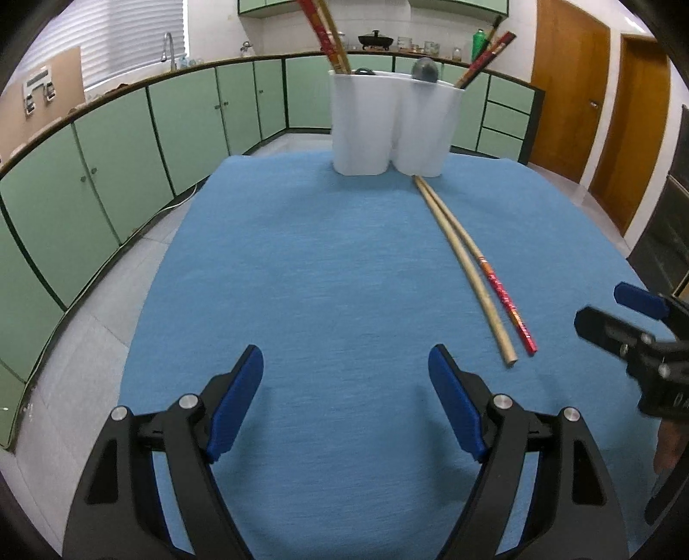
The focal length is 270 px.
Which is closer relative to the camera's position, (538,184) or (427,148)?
(427,148)

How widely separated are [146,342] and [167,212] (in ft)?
4.724

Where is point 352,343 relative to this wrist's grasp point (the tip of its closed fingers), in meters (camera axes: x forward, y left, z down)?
(0.019, -0.004, 0.001)

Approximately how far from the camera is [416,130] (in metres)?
0.255

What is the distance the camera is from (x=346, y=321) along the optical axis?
0.160 metres

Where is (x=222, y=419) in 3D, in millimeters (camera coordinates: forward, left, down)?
(68, 38, 43)

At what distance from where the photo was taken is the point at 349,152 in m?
0.270

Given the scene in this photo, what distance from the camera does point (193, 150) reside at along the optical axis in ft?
3.930

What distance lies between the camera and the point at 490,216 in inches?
9.72

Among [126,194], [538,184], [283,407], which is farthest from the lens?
[126,194]

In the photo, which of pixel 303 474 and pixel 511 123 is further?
pixel 511 123

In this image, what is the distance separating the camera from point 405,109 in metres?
0.233

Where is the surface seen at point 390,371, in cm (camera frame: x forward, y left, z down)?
(13.8, -2.5, 4.9)

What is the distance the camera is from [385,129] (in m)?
0.246

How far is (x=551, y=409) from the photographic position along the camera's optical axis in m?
0.111

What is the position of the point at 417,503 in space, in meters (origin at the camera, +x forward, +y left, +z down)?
(0.087, -0.033, 0.103)

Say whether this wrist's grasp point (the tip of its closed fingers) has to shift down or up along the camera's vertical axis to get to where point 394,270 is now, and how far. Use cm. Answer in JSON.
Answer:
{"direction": "up", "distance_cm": 4.3}

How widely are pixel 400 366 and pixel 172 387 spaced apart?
136 mm

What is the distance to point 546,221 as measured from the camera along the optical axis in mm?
253

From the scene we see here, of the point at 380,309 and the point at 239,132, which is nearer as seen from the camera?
the point at 380,309

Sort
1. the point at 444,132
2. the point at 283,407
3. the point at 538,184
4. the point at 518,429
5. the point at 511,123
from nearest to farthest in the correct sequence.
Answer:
the point at 518,429
the point at 283,407
the point at 444,132
the point at 538,184
the point at 511,123

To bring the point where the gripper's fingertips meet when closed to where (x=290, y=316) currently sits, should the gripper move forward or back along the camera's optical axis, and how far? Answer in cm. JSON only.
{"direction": "forward", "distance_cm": 3.2}

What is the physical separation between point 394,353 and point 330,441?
0.061 metres

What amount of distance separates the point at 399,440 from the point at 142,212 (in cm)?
145.5

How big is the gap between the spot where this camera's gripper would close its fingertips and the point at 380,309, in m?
0.046

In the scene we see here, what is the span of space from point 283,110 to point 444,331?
246.0 centimetres

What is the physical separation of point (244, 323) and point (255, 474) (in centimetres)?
9.3
